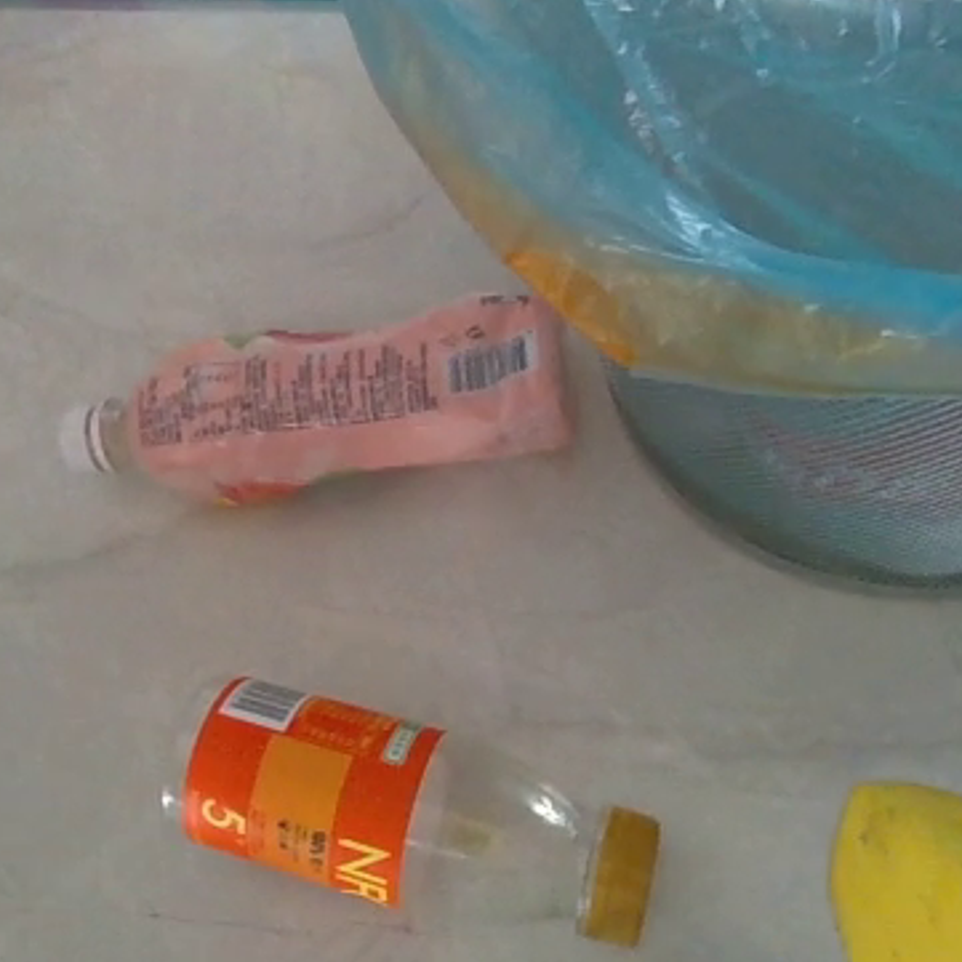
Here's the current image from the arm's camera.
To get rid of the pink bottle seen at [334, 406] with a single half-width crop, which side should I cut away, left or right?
left
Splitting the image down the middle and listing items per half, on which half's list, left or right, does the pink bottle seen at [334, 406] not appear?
right
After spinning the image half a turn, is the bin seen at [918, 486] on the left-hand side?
yes
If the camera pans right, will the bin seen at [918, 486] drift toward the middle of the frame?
yes
